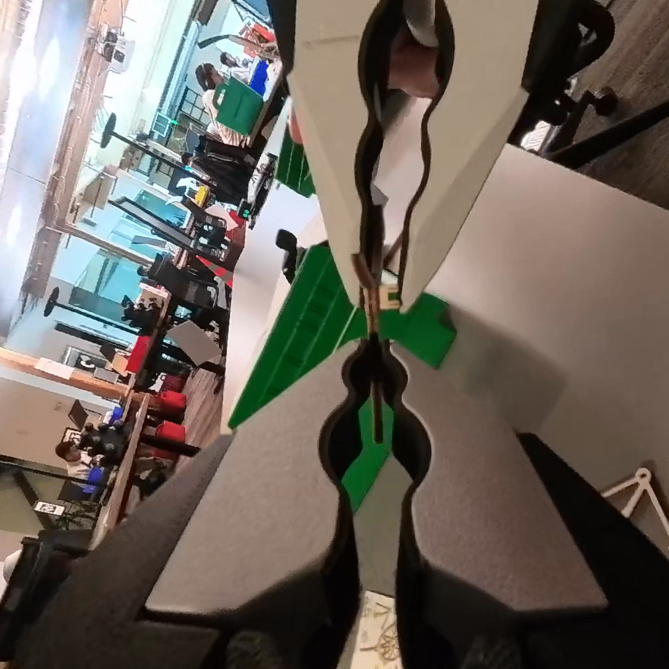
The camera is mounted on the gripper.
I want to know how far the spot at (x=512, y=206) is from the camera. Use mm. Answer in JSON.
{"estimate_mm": 416}
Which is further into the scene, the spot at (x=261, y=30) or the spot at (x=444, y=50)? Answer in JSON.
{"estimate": "spot at (x=261, y=30)"}
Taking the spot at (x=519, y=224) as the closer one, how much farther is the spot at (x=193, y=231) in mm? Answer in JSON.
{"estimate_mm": 4260}
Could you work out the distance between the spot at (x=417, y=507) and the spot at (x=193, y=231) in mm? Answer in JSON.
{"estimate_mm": 4847}
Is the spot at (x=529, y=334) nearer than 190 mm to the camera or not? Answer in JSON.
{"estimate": false}
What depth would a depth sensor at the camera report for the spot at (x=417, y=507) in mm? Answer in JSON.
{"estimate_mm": 76}
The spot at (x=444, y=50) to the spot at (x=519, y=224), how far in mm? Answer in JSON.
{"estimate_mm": 289}
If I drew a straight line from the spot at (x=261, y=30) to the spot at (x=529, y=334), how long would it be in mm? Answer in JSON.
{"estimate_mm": 5343}
